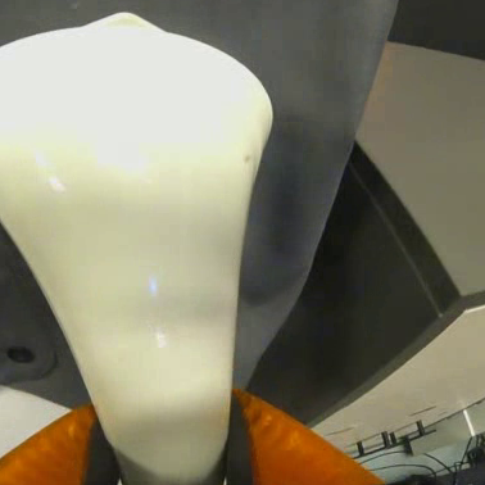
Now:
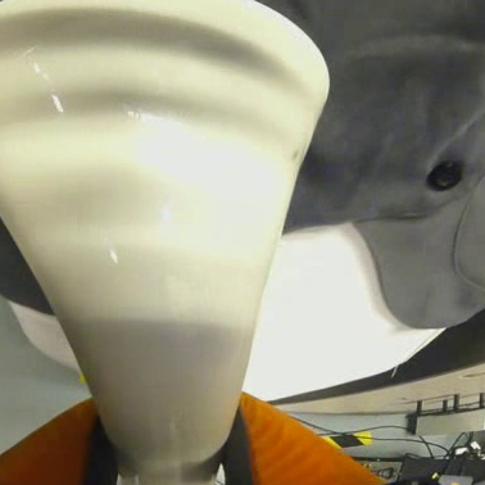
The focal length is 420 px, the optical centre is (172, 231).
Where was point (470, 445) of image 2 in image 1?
[484, 445]
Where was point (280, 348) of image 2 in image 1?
hidden
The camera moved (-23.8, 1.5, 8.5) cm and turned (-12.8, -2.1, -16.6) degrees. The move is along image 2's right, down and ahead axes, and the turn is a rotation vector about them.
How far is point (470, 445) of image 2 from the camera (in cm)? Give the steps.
Same point in image 1: (484, 445)
Lens distortion: too large to triangulate
Depth ≈ 114.3 cm
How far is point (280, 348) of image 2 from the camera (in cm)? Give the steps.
Same point in image 1: hidden, so can't triangulate
Depth ≈ 28.8 cm
